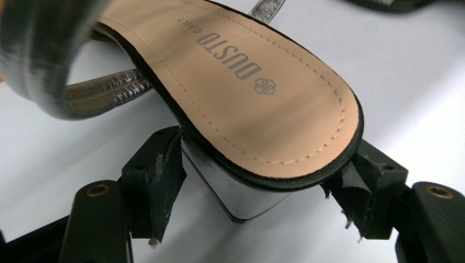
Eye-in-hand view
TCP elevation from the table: 2.9 cm.
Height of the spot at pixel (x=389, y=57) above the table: 0.0 cm.
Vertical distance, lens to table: 13.6 cm.
